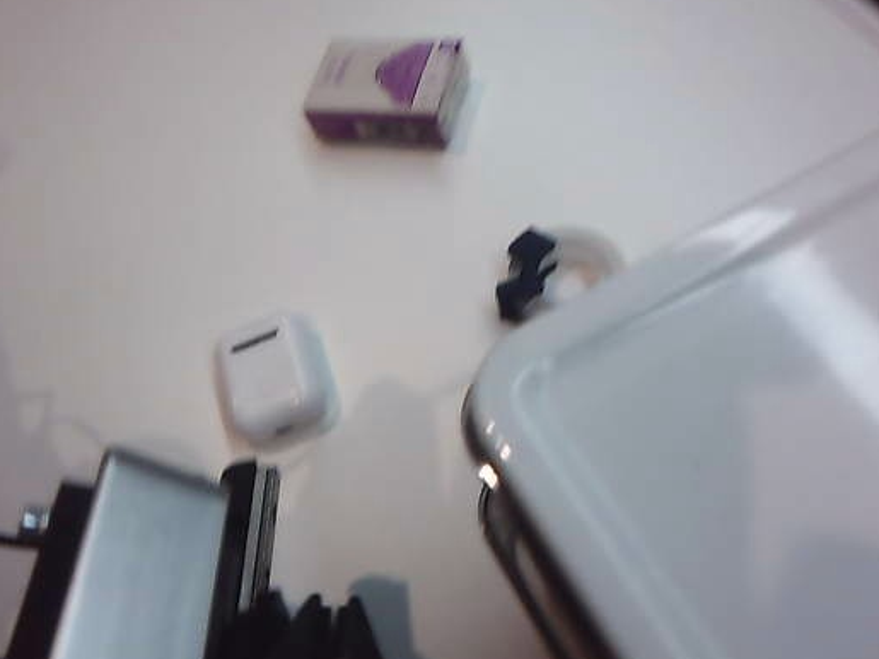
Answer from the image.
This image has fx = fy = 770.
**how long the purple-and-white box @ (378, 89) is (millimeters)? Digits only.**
79

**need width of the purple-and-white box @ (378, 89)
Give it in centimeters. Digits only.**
5

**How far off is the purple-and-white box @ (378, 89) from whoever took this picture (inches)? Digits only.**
15

